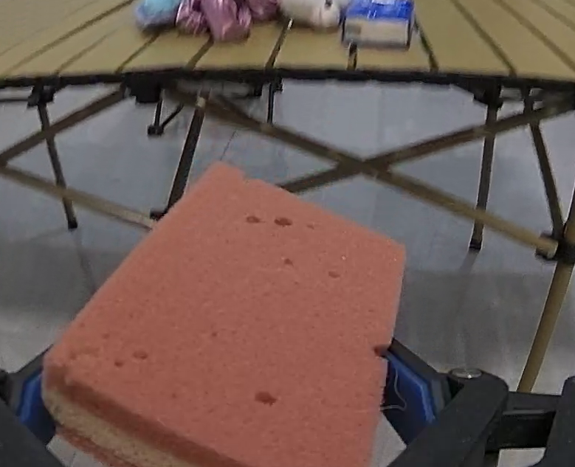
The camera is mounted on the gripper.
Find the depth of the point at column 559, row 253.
Approximately 49.5 cm
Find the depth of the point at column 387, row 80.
Approximately 37.2 cm
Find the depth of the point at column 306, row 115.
Approximately 154.5 cm
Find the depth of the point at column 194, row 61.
Approximately 40.6 cm
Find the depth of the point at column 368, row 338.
Approximately 12.1 cm
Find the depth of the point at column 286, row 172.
Approximately 127.6 cm
